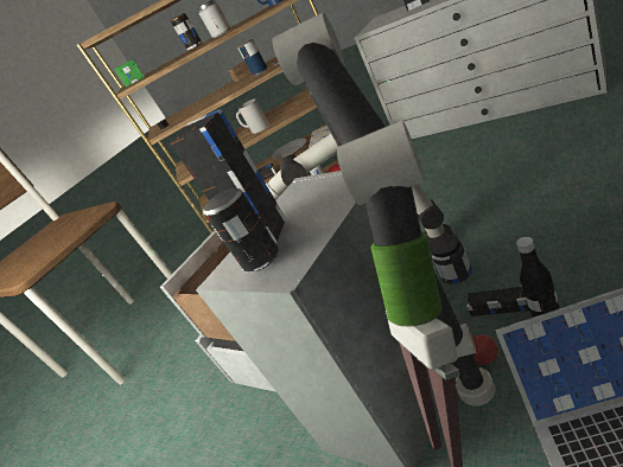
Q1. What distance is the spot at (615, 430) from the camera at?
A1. 75.4 centimeters.

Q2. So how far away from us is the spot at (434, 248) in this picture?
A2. 121.0 centimeters.

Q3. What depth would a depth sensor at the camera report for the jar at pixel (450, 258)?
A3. 118.1 centimeters.

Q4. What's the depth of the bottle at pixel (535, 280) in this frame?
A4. 91.1 centimeters.

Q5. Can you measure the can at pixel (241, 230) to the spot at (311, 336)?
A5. 18.8 centimeters.

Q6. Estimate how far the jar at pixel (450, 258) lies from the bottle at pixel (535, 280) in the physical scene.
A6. 28.6 centimeters.

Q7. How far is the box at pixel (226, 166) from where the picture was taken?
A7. 72.2 centimeters.

